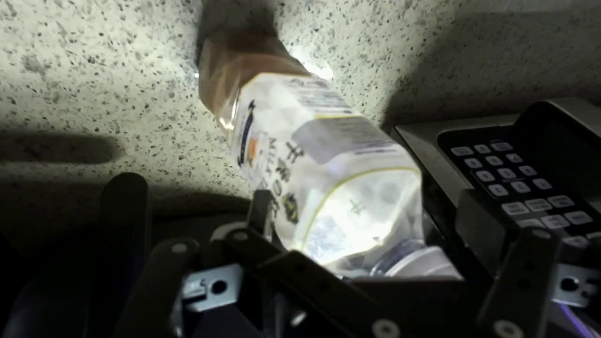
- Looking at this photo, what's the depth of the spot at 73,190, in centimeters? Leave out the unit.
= 29.8
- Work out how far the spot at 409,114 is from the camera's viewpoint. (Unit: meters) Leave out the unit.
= 0.335
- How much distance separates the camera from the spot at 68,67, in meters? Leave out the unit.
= 0.234
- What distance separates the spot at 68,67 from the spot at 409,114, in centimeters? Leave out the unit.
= 28.2
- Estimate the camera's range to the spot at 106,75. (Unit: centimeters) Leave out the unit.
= 24.3
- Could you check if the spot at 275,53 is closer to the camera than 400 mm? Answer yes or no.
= yes
